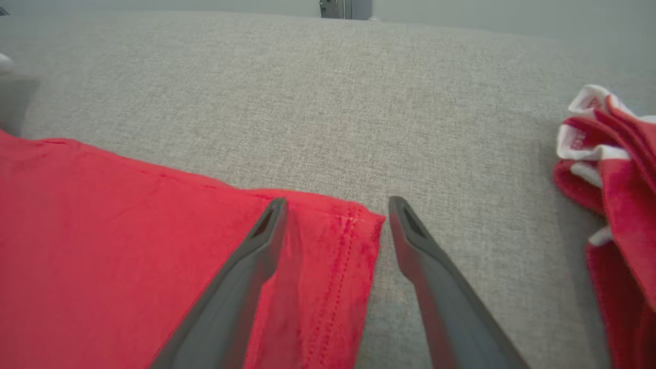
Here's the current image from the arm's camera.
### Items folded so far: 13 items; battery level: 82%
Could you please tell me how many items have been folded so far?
So far, 13 items have been folded.

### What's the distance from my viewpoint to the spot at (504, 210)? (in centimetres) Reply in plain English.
The camera is separated from the spot at (504, 210) by 12.4 cm.

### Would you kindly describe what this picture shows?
Two dark gripper fingers are positioned around the corner of a red cloth on a grey fabric surface, with a folded red and white cloth at the right.

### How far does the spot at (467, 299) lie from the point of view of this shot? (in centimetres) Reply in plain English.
Looking through the camera, the spot at (467, 299) is about 6.3 cm away.

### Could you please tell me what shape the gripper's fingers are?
Long and narrow, with blunt tips

